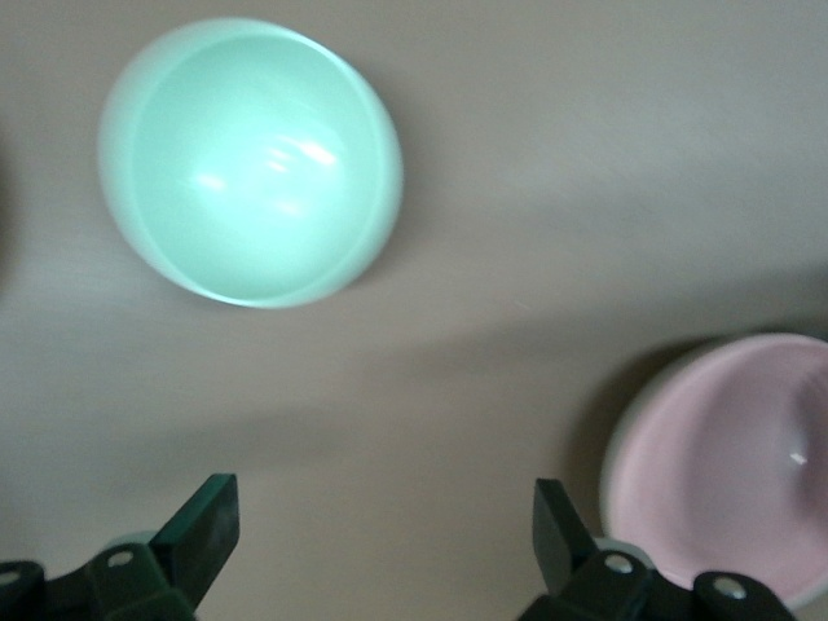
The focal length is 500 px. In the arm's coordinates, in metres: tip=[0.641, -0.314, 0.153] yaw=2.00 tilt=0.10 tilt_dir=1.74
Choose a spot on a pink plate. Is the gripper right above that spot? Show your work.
Pink plate: at (714, 481)
Going straight down, the gripper lands at: (378, 387)
Offset right in the picture: about 0.223 m
Offset up in the picture: about -0.071 m
Picture right, in the arm's axes = (cos(yaw), sin(yaw)) = (cos(2.00), sin(2.00)) = (-0.416, 0.909)
Picture up, in the arm's axes = (-sin(yaw), cos(yaw)) = (-0.909, -0.416)
Move = offset right * picture right + offset up * picture up = 0.223 * (-0.416, 0.909) + (-0.071) * (-0.909, -0.416) = (-0.028, 0.232) m
Target = tip + move = (0.641, -0.314) + (-0.028, 0.232) = (0.613, -0.082) m
Length of the move = sqrt((-0.028)^2 + 0.232^2) = 0.234 m
Lined up (within 0.02 m)? 0.234 >= 0.02, so no
